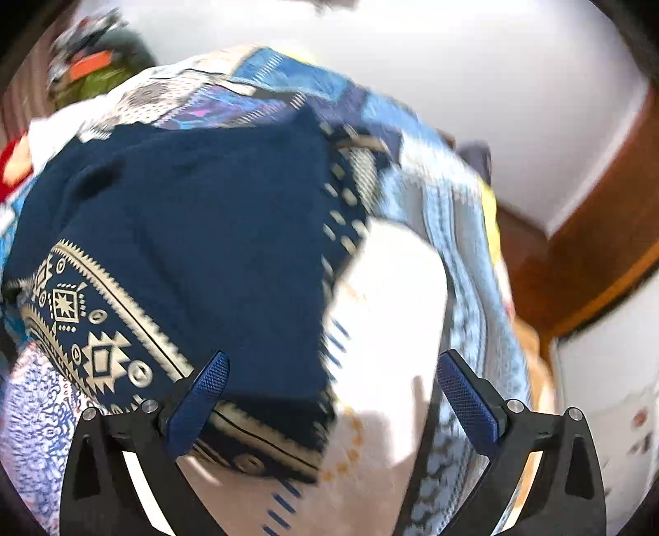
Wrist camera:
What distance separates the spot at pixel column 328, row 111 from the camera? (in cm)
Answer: 32.4 cm.
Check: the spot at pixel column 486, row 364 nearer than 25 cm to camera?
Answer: Yes.
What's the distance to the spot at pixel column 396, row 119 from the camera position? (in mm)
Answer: 396 mm.
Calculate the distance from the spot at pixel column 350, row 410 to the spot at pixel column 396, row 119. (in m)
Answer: 0.471 m.
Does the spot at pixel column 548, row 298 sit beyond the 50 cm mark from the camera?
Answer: Yes.
